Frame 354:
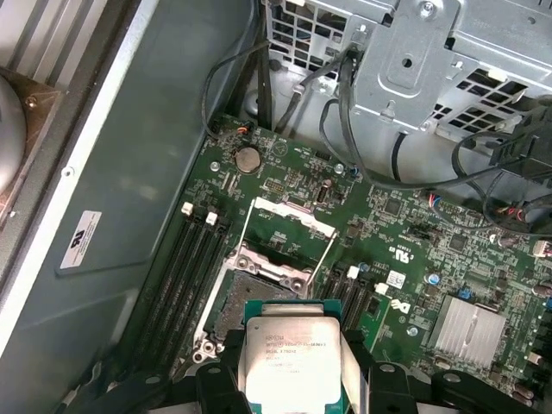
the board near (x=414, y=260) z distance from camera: 27.2 cm
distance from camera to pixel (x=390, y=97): 19.9 cm
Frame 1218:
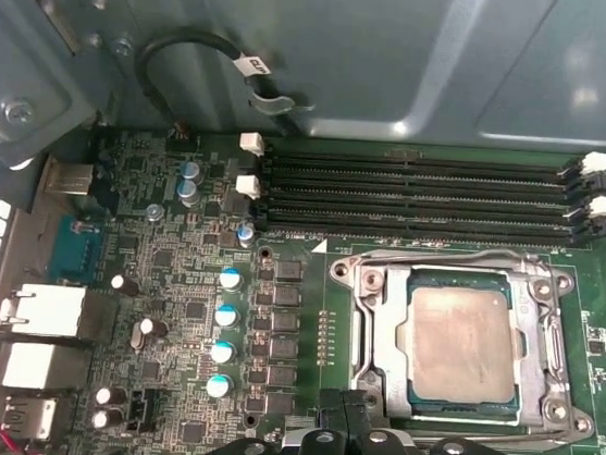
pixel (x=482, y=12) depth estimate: 13.4 cm
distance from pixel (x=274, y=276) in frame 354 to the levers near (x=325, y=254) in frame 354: 4.4 cm
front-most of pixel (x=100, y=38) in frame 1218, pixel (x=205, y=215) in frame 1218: pixel (x=100, y=38) in frame 1218
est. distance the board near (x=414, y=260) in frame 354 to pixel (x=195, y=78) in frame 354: 21.2 cm
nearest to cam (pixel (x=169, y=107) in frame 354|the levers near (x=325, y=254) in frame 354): pixel (x=169, y=107) in frame 354
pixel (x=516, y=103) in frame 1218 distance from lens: 17.3 cm
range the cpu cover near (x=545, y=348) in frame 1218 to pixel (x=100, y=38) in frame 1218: 19.7 cm
